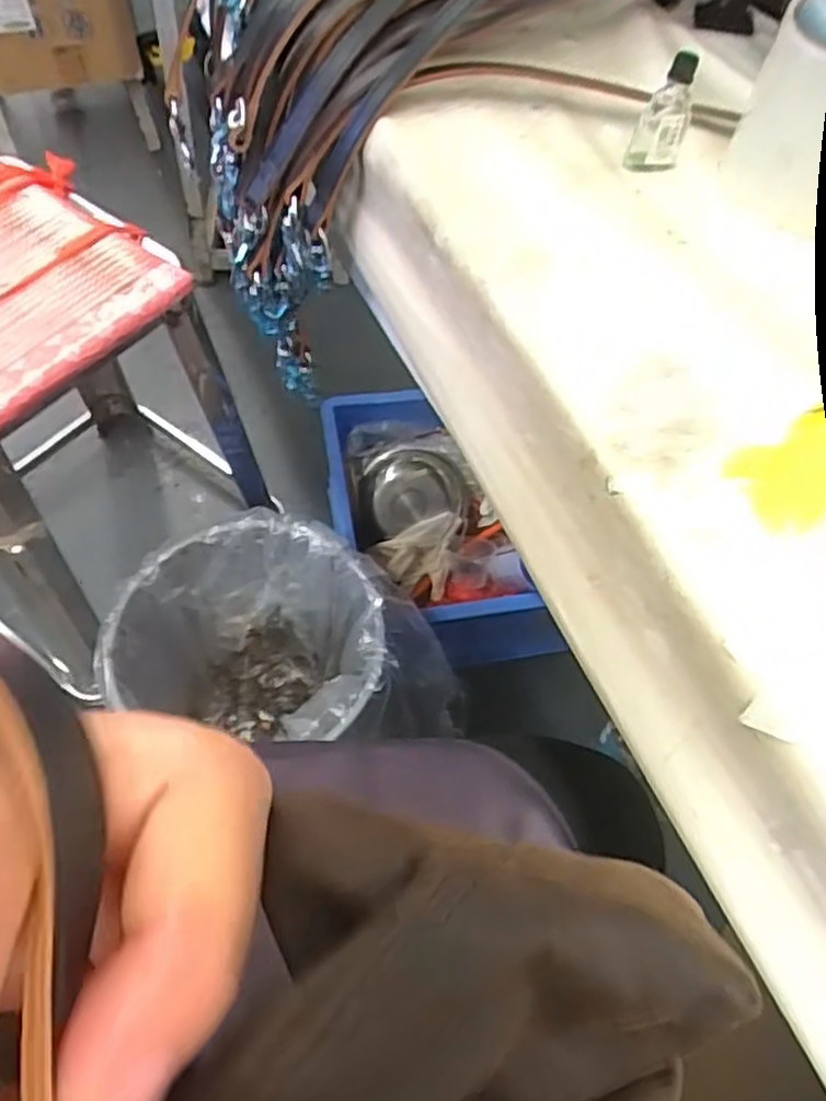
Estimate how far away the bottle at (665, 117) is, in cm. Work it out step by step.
Endpoints: (686, 50), (645, 171)
True size: about 5.8 cm
Size in pixels = sqrt((686 - 645)^2 + (171 - 50)^2) = 128 px
Focal length: about 760 px
Depth = focal length * true size / size in pixels = 760 * 5.8 / 128 = 34.4 cm
